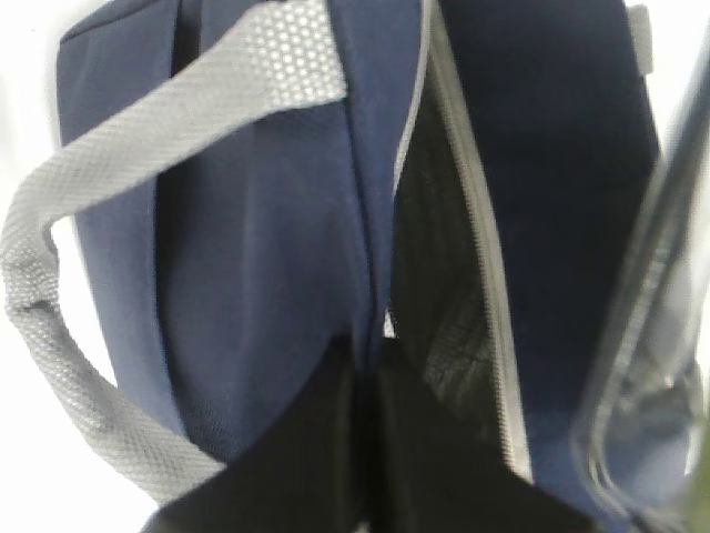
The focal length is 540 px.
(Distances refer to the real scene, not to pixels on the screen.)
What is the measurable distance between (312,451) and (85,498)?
288 millimetres

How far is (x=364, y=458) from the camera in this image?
0.103 metres

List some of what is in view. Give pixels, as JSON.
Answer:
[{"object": "navy fabric", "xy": [267, 255]}]

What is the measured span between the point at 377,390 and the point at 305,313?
0.029 metres

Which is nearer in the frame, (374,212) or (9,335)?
(374,212)

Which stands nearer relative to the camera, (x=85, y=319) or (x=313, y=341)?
(x=313, y=341)

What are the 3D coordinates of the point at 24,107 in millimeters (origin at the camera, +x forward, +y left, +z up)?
(277, 166, 71)

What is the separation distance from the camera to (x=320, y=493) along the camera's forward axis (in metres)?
0.062

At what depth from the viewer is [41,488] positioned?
292 millimetres

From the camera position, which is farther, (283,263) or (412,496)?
(283,263)

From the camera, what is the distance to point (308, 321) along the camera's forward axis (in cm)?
11.8

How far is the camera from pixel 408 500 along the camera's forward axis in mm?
62

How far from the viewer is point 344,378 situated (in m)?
0.096

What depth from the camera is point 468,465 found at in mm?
71

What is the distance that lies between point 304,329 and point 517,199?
62mm

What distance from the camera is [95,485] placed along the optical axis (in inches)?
11.87

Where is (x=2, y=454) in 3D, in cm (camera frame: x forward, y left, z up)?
(28.4, 18.2, -10.7)

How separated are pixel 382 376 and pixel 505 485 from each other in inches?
1.36
